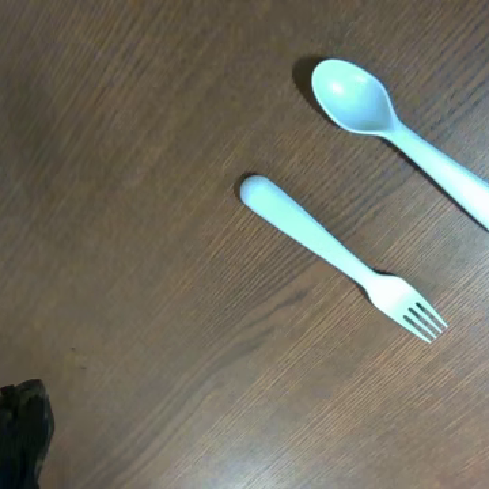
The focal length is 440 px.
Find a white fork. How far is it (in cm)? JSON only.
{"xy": [342, 258], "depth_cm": 29.0}
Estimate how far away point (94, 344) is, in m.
0.334
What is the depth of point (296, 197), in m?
0.288
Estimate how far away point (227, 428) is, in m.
0.342
